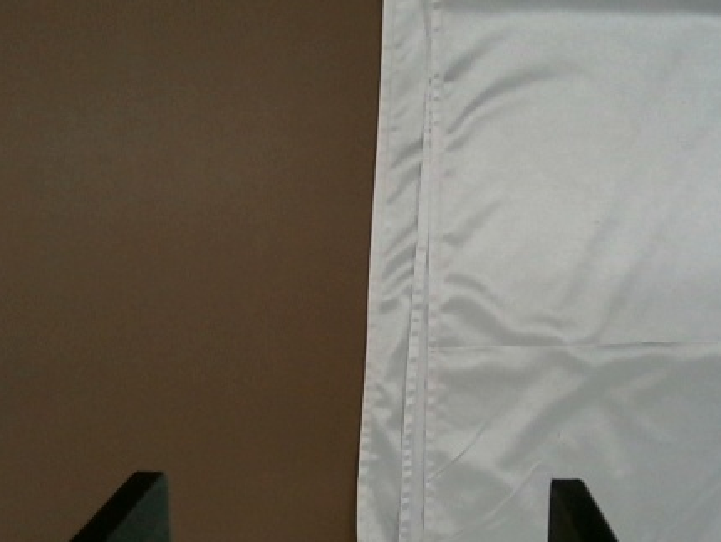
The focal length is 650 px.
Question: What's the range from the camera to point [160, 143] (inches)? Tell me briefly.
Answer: Along the camera's viewing axis, point [160, 143] is 25.0in out.

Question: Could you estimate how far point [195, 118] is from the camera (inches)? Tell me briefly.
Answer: From the lens, point [195, 118] is about 24.8in away.

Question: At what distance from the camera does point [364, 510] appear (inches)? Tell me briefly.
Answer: From the viewpoint of this photo, point [364, 510] is 25.9in away.

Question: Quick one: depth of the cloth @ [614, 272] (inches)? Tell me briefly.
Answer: The camera sees the cloth @ [614, 272] at a depth of 24.4in.

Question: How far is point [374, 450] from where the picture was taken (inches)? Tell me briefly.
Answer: The depth of point [374, 450] is 25.6in.

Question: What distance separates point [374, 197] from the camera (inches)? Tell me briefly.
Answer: Along the camera's viewing axis, point [374, 197] is 24.7in out.

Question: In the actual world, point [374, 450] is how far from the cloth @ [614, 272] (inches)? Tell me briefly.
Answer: distance from point [374, 450] to the cloth @ [614, 272] is roughly 11.6in

